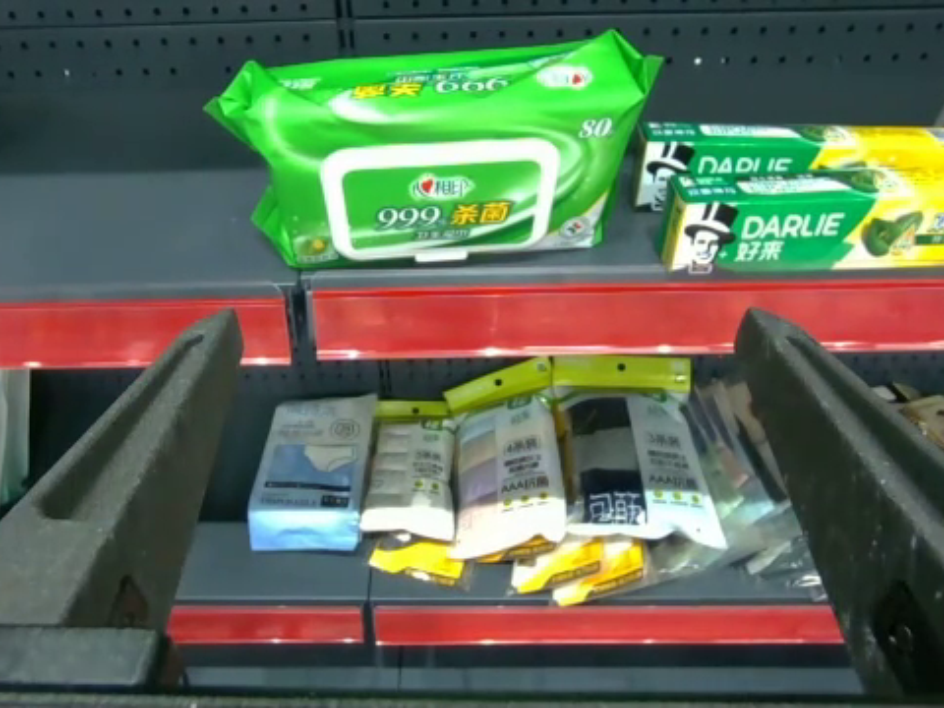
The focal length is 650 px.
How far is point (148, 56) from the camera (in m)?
0.56
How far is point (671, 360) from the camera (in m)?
0.74
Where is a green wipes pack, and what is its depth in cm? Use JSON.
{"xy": [441, 154], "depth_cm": 29.3}
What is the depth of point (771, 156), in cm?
37.2
